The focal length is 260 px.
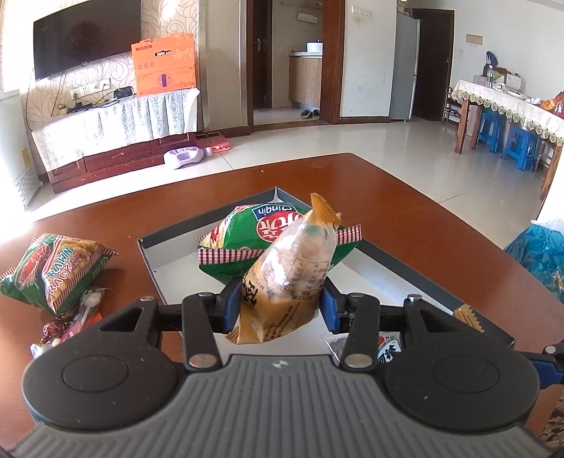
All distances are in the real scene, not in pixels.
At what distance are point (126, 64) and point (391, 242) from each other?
216.9 cm

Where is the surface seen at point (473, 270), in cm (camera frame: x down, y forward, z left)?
(6.1, 24.7, -23.0)

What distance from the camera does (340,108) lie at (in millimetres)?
2587

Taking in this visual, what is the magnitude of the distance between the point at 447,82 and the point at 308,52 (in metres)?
2.39

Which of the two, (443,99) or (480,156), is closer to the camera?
(480,156)

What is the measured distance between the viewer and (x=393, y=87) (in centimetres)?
275.6

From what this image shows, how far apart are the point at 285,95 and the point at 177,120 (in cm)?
235.0

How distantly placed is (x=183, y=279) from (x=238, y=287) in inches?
5.35

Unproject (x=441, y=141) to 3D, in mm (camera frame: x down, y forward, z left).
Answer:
(-868, 2433, -1779)

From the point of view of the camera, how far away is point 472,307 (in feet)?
0.67

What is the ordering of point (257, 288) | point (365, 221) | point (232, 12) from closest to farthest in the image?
point (257, 288) < point (365, 221) < point (232, 12)

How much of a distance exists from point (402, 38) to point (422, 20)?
163.4 centimetres

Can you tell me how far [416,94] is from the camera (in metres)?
3.67

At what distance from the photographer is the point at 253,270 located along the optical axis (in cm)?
13.2

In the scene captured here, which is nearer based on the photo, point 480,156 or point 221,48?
point 221,48

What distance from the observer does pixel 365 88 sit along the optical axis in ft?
8.45

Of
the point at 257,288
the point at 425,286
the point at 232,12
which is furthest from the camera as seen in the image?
the point at 232,12

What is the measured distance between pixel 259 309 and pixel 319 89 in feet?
10.47

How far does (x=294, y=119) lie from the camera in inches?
109.37

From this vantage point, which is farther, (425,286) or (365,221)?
(365,221)

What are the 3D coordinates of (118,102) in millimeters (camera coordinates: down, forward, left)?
(-753, 1321, 1041)

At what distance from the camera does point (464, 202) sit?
132.1 cm

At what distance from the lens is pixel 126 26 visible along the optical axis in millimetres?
1268
